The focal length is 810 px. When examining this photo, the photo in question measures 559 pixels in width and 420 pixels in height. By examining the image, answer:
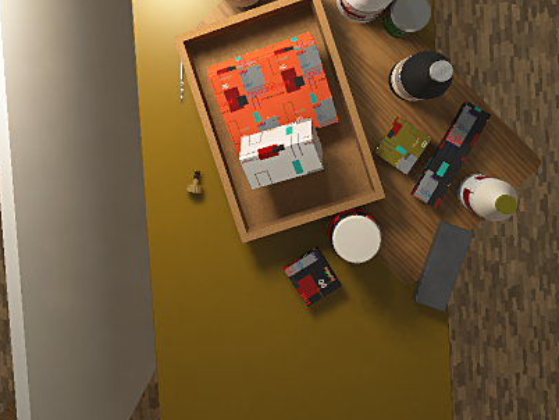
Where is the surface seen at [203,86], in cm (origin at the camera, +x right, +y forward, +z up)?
(-13.8, 146.1, 22.5)

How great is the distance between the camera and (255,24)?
1.45 m

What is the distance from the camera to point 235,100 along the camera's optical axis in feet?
4.50

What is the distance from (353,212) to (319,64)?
10.11 inches

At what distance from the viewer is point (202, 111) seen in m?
1.40

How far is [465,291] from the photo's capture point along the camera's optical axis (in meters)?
2.40

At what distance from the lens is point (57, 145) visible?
1339mm

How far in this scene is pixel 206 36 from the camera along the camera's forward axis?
142.7 centimetres

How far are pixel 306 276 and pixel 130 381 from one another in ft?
1.96

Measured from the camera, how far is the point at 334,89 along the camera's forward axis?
1460 mm

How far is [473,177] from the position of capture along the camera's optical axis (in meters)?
1.44

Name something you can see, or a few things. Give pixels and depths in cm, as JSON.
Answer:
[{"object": "bottle", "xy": [422, 77], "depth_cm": 123.0}, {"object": "box", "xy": [312, 276], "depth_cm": 147.6}, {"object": "jar", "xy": [353, 235], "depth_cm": 136.4}]

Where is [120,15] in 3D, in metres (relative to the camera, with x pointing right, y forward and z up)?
(-0.386, 1.919, 0.471)
